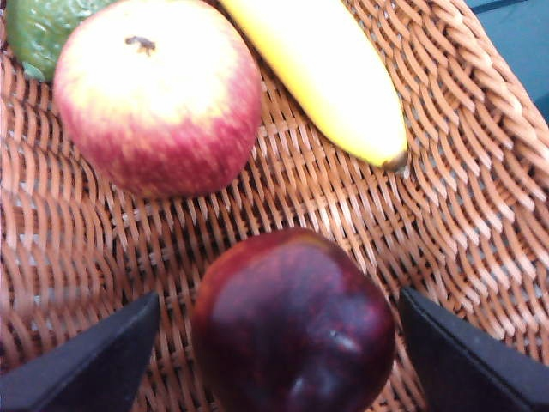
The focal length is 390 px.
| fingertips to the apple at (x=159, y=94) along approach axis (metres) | 0.020 |
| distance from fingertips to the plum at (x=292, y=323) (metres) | 0.021 |
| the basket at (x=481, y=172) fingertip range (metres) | 0.088 |
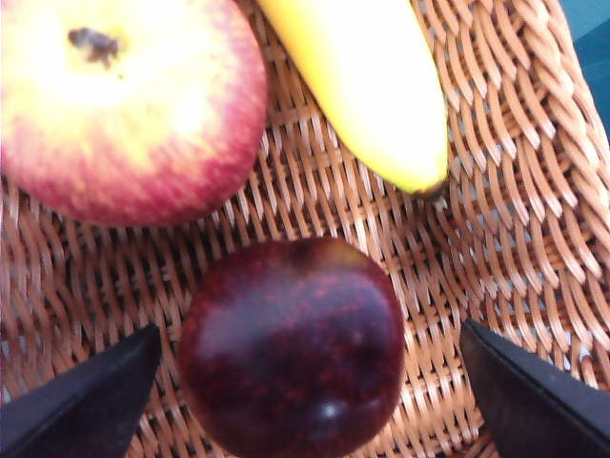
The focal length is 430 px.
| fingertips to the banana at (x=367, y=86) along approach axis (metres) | 0.033 |
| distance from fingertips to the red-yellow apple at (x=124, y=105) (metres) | 0.076 |
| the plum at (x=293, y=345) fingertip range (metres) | 0.025 |
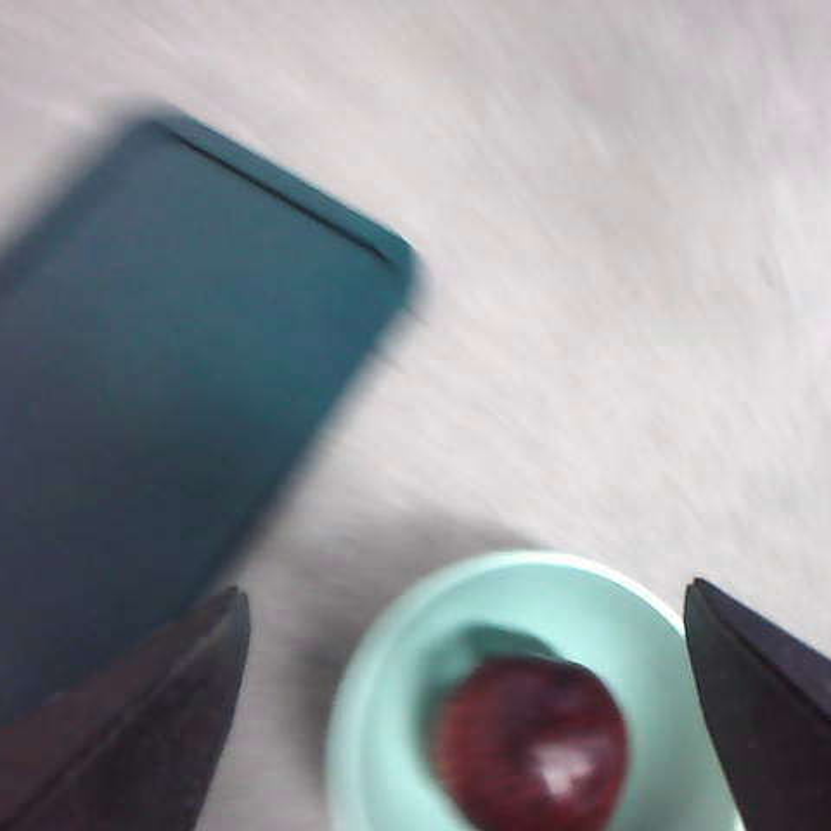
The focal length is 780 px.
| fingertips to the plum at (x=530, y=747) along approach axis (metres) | 0.078 |
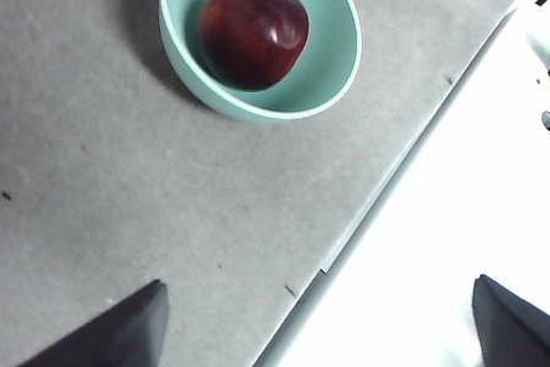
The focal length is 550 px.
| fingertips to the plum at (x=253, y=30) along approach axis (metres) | 0.199 |
